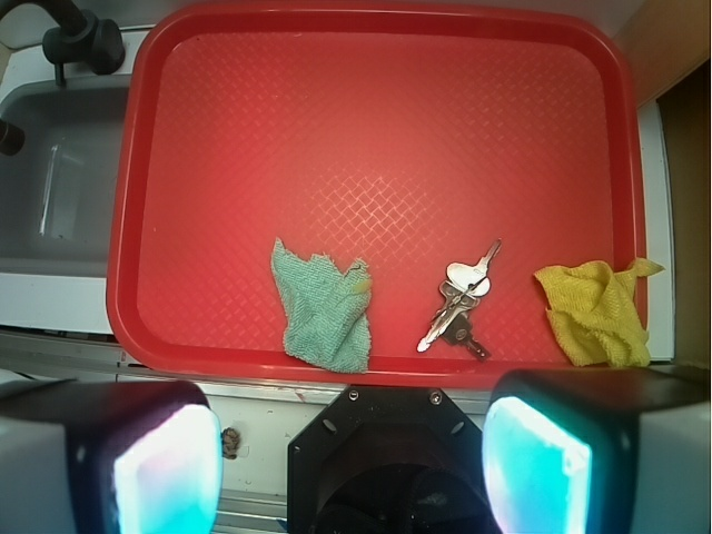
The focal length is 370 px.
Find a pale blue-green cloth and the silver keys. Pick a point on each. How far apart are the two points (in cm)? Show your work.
Pale blue-green cloth: at (323, 305), depth ~ 26.7 cm
Silver keys: at (458, 298), depth ~ 27.9 cm
Offset in the image plane ~ 10.3 cm
Depth offset = 27.9 - 26.7 = 1.2 cm
Total distance = sqrt(offset in the image plane**2 + depth offset**2) = sqrt(10.3**2 + 1.2**2) = 10.4 cm
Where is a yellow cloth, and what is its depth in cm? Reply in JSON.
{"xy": [594, 309], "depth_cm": 25.5}
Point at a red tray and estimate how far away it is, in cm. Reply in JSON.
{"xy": [379, 122], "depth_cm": 29.8}
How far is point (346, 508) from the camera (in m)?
0.197
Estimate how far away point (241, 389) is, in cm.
29.1
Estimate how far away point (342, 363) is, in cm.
25.9
